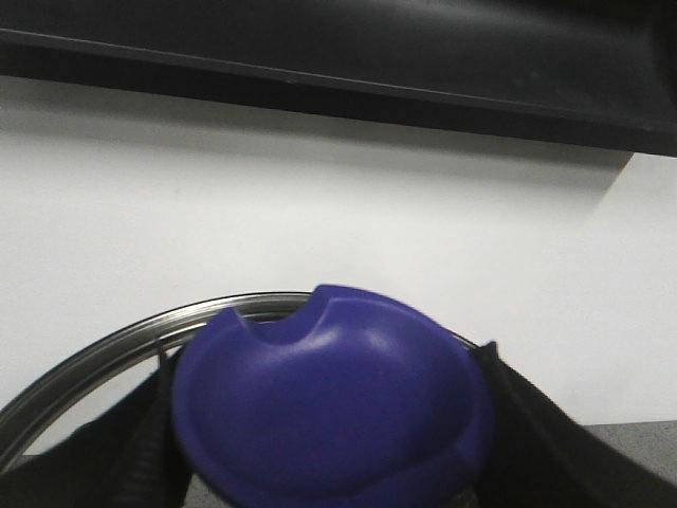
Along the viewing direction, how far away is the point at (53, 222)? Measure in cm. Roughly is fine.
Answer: Around 35 cm.
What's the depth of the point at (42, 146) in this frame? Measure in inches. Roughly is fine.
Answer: Estimated at 13 in.
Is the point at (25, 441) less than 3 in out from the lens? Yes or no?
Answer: no
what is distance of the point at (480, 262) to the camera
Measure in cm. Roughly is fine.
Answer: Looks like 45 cm.
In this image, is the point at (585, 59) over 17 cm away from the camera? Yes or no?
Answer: yes
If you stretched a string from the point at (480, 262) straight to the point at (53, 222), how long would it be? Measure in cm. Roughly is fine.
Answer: I get 33 cm.
